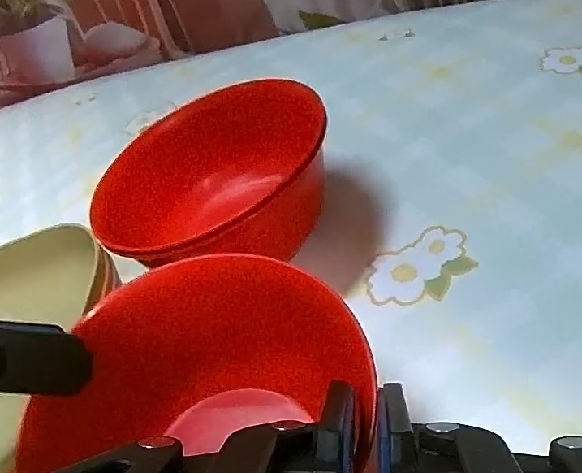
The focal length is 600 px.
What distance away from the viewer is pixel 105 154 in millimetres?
452

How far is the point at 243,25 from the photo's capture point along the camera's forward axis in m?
0.607

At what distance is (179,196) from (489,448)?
0.254 metres

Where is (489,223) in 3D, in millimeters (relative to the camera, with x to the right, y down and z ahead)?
(84, -6, 250)

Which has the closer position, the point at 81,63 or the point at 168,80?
the point at 168,80

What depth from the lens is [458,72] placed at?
348mm

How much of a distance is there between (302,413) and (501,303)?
0.086 m

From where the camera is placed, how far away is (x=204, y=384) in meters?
0.210

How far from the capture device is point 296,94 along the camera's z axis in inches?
11.37

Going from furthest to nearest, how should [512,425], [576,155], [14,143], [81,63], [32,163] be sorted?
[81,63] > [14,143] > [32,163] > [576,155] > [512,425]

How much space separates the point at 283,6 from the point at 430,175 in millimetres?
354

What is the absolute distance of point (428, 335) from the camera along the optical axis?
0.728 ft

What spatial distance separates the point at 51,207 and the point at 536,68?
1.120 ft

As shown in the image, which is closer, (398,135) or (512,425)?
(512,425)

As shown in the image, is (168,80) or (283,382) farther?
(168,80)

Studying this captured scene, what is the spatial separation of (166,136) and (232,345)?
5.99 inches

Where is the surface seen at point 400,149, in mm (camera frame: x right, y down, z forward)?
(56, -45, 311)

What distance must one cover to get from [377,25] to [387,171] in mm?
195

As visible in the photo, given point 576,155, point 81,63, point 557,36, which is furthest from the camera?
point 81,63

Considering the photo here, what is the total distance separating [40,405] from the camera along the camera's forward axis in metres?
0.178

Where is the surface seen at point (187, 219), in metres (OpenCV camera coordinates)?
(-0.055, -0.009, 0.320)

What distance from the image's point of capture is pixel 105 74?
0.711 metres

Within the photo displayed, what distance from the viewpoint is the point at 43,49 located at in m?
0.712
